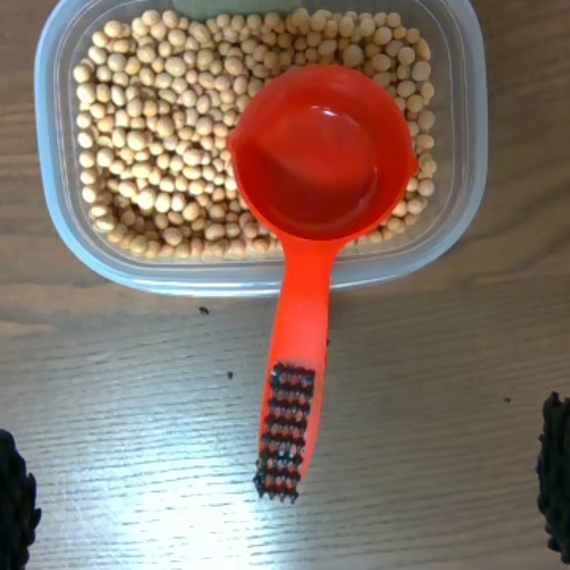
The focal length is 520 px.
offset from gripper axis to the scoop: 21 mm right and 36 mm up.
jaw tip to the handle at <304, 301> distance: 94 mm.
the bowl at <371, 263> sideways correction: 40 mm right.
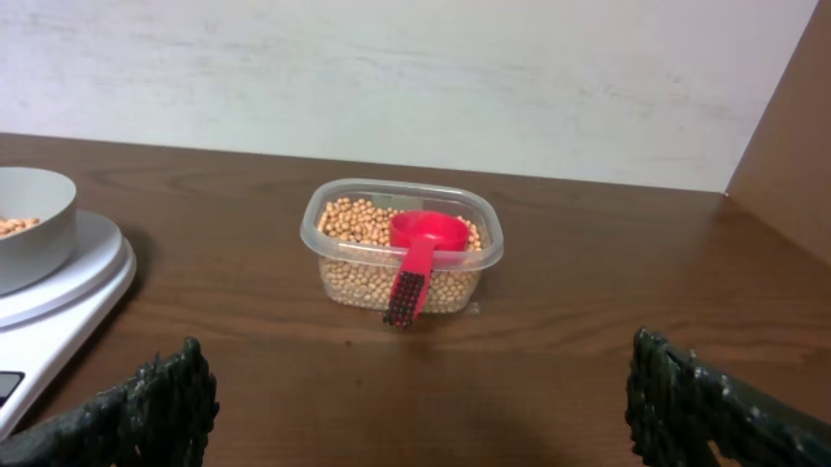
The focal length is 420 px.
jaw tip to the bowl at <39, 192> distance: 375 mm.
